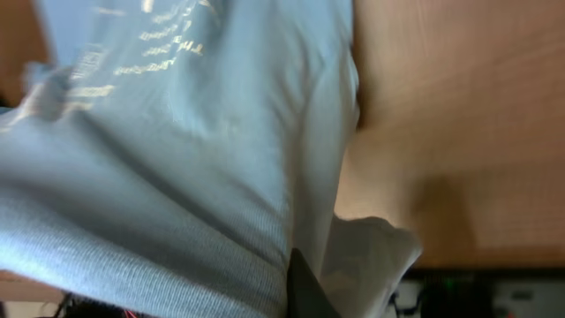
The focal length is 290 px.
Operator: Check if the spot at (276, 285) is closer to camera than the spot at (461, 280). Reply YES or NO.
Robot: YES
Operator: Tell me how far into the scene the spot at (463, 205) sits, measured from the camera. A rough figure will do.
Robot: It's 28 cm away.
Operator: the depth at the spot at (440, 14)? A rough figure will do.
Robot: Maybe 25 cm.
Operator: Does the gap between the lens and the spot at (464, 136) exceed 58 cm? Reply YES or NO.
Robot: NO
Operator: Measure the straight-line distance from the spot at (461, 280) to the spot at (463, 205). A rough figure will do.
Robot: Estimated: 7 cm.
Operator: what is distance of the spot at (507, 243) to the camera
A rough figure will do.
Robot: Looks like 27 cm.
